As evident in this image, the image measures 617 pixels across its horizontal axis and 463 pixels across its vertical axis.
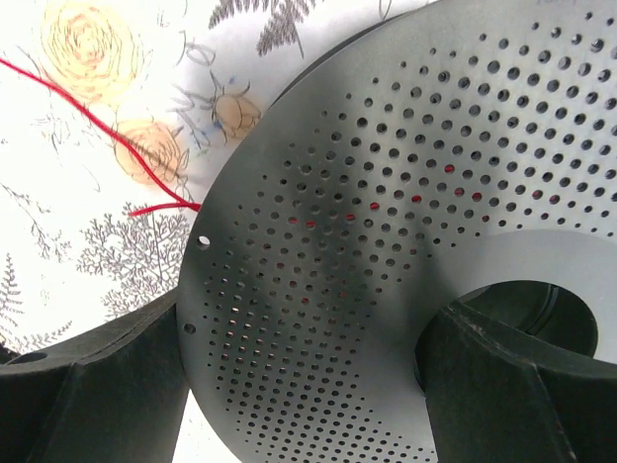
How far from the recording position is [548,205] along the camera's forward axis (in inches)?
3.68

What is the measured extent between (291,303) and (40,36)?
129 millimetres

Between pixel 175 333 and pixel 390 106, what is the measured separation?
0.08 meters

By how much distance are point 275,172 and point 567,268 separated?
0.263 feet

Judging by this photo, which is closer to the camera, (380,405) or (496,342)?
(496,342)

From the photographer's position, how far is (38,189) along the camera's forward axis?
162 millimetres

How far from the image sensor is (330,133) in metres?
0.09

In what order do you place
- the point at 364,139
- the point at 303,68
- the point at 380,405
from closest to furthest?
the point at 364,139 < the point at 380,405 < the point at 303,68

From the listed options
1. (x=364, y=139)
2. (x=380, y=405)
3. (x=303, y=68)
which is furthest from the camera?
(x=303, y=68)

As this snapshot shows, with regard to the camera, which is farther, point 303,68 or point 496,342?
point 303,68

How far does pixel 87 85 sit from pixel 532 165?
0.15 meters

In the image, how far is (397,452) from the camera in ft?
0.43

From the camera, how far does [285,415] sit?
0.12 m

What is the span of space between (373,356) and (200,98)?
4.44 inches

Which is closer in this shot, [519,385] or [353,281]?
[519,385]

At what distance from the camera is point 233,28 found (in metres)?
0.14

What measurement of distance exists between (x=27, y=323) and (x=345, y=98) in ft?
0.65

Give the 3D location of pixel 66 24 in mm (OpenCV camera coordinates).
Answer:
(-84, -72, 135)

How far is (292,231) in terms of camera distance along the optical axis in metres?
0.10

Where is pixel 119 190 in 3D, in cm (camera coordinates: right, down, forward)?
(-8.0, -1.7, 16.5)

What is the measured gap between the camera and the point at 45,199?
0.16 metres

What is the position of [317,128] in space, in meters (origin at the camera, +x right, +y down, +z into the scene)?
(0.002, -0.023, 0.088)

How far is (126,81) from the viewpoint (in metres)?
0.14
